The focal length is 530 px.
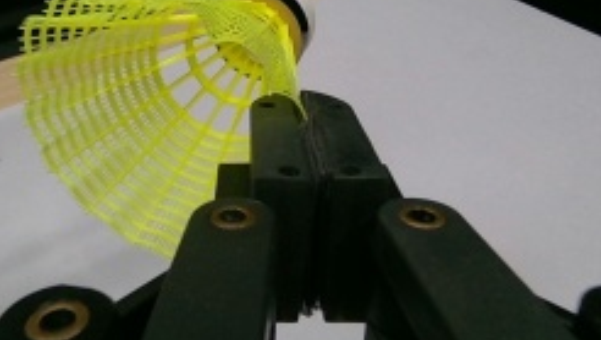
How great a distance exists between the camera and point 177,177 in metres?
0.15

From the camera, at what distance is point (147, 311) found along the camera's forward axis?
7.2cm

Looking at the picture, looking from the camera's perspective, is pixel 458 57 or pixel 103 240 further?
pixel 458 57

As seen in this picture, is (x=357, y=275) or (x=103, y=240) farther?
(x=103, y=240)

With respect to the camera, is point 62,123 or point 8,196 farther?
point 8,196

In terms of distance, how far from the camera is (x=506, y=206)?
0.981ft

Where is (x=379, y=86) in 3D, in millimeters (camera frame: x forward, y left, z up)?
(376, -55, 59)

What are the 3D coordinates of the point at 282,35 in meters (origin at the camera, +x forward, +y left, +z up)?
(0.126, 0.004, 0.032)

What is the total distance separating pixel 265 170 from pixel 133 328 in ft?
0.10

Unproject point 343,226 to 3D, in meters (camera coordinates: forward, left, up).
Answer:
(0.084, -0.006, -0.009)

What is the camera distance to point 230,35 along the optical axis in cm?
13.7

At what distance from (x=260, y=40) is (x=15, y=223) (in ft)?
0.67

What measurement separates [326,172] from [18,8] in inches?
75.90

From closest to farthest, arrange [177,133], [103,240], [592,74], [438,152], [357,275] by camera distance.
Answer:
[357,275]
[177,133]
[103,240]
[438,152]
[592,74]

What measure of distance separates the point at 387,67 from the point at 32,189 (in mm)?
254

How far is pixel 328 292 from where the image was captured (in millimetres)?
87

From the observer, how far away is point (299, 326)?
0.785 ft

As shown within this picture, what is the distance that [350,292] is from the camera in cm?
8.7

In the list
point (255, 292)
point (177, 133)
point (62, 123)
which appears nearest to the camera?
point (255, 292)

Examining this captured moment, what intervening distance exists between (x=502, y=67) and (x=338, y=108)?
1.065 feet

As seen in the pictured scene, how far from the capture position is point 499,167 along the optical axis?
1.054ft

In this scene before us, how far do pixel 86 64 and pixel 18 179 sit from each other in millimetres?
194

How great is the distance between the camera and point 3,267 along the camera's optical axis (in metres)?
0.25
